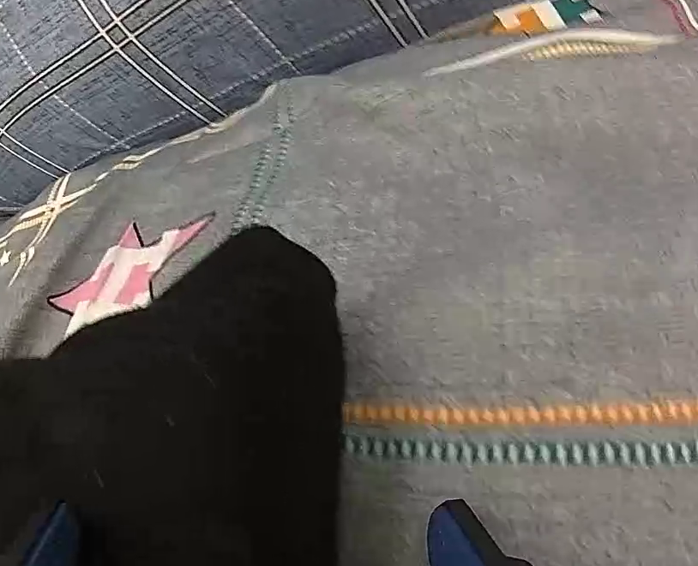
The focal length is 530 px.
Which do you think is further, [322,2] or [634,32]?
[322,2]

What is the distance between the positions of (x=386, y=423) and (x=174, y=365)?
0.060 metres

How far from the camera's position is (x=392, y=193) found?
0.634ft

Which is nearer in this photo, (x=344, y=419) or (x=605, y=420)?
(x=605, y=420)

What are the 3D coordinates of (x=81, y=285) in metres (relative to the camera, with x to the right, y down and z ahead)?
(-0.145, -0.002, 0.264)

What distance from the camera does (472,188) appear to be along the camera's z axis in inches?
7.01

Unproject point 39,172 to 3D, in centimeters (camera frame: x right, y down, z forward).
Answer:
(-26.8, -10.8, 40.8)

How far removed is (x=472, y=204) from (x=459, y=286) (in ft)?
0.110

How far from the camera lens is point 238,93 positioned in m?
0.346

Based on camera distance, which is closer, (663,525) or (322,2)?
(663,525)

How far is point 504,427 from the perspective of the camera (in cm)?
12.6

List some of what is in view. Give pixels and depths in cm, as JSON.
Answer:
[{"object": "pants", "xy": [175, 500], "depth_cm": 9.8}]

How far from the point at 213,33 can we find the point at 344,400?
26.8 centimetres

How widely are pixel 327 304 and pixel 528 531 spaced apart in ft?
0.263

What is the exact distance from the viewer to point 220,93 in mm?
347

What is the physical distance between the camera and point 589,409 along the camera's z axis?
0.394ft

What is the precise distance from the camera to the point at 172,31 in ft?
1.015

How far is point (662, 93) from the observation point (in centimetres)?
17.1
